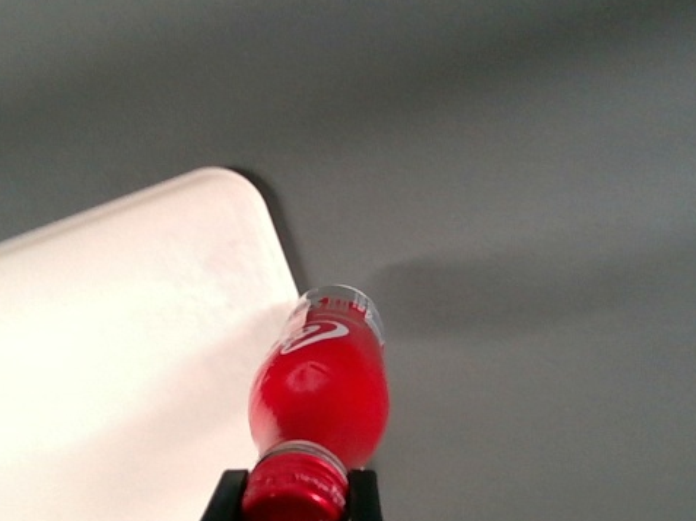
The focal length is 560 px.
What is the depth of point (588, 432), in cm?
39.4
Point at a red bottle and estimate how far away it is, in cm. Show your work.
Pixel: (317, 404)
Edges: (252, 428), (380, 437)
Apparent span = √((380 − 252)² + (437 − 428)²) = 128 px
Real span ≈ 4.5 cm
Depth = focal length × real span ÷ apparent span = 560 × 4.5 ÷ 128 = 19.7 cm
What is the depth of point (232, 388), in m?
0.397
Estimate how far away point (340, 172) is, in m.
0.360
